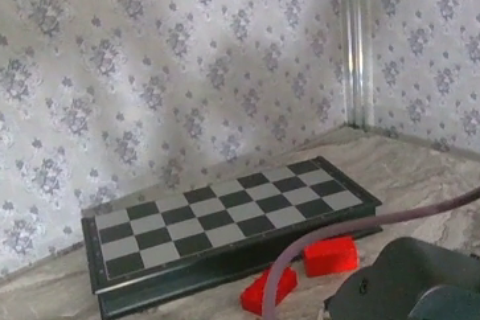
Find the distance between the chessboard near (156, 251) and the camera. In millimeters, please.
604 mm.
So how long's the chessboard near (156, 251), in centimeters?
35 cm.
